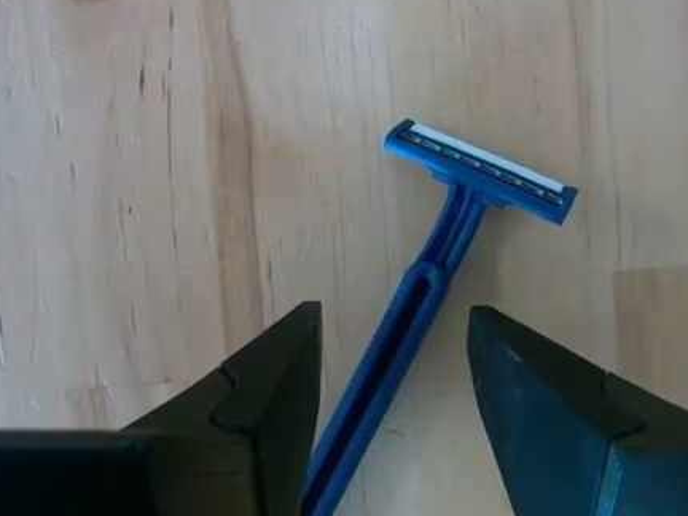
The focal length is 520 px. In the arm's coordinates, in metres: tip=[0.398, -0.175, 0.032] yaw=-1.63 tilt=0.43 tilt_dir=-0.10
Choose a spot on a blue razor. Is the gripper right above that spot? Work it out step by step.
Blue razor: at (449, 274)
Going straight down, the gripper lands at: (394, 333)
Offset right in the picture ~ 0.013 m
Offset up in the picture ~ 0.014 m
Picture right, in the arm's axes = (cos(yaw), sin(yaw)) = (cos(-1.63), sin(-1.63)) = (-0.059, -0.998)
Picture up, in the arm's axes = (-sin(yaw), cos(yaw)) = (0.998, -0.059)
Move = offset right * picture right + offset up * picture up = 0.013 * (-0.059, -0.998) + 0.014 * (0.998, -0.059) = (0.013, -0.014) m
Goal = tip + move = (0.398, -0.175) + (0.013, -0.014) = (0.411, -0.189) m
Distance to move = sqrt(0.013**2 + (-0.014)**2) = 0.019 m
Lined up (within 0.02 m)? 0.019 < 0.02, so yes
